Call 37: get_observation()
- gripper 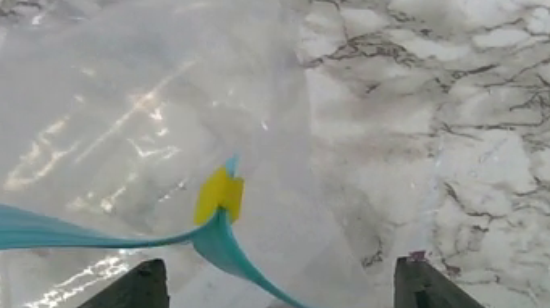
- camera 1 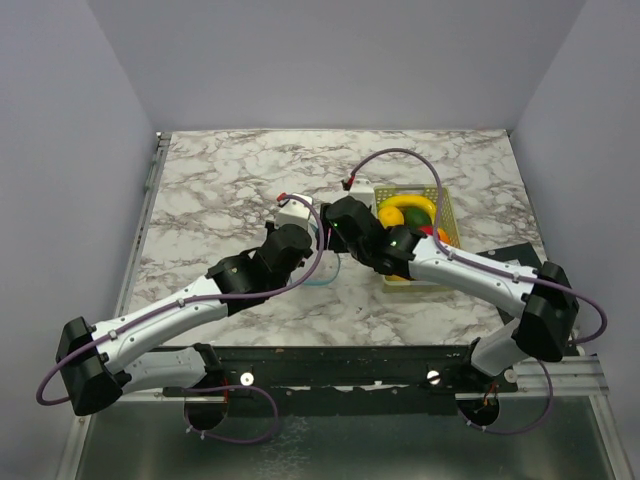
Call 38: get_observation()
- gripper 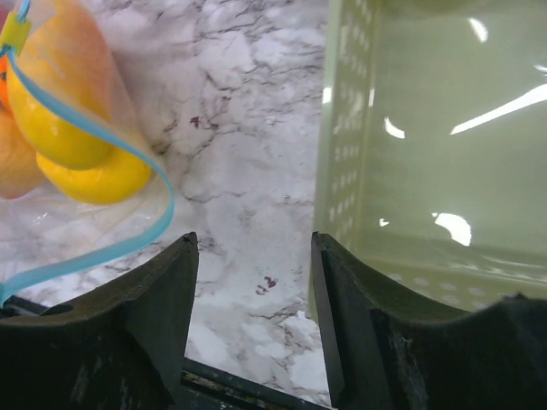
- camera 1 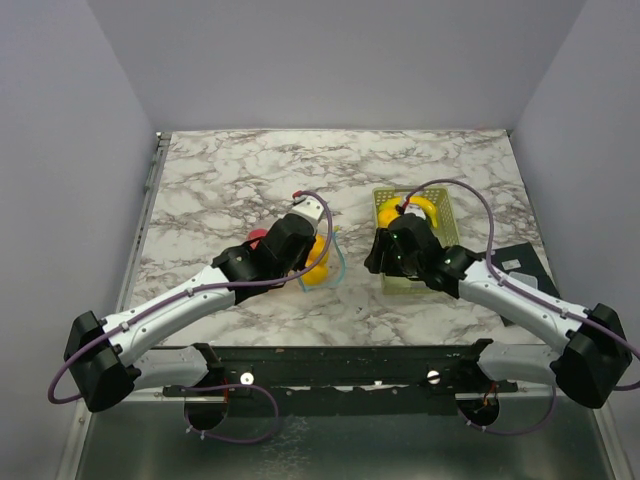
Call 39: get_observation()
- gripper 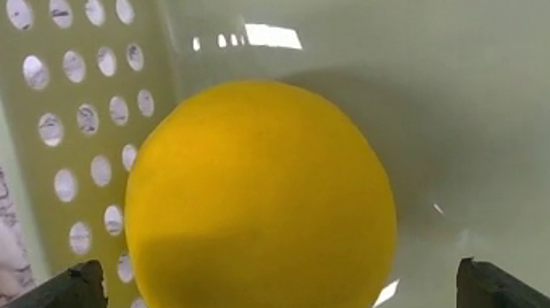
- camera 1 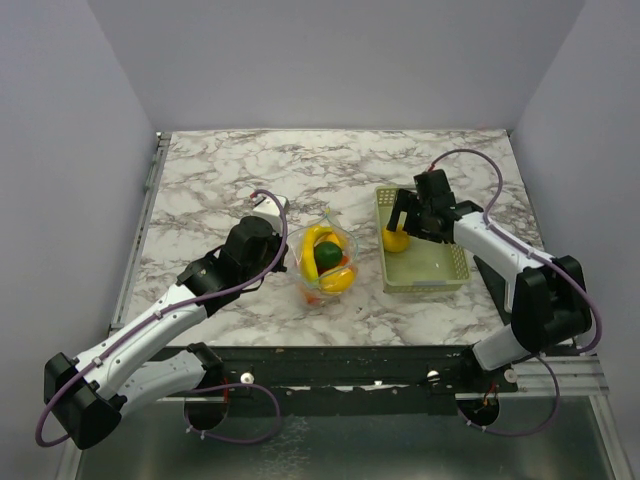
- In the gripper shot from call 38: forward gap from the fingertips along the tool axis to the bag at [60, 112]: 2.4 in
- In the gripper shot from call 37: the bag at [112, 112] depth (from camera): 13.9 in
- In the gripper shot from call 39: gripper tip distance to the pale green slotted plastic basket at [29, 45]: 3.4 in
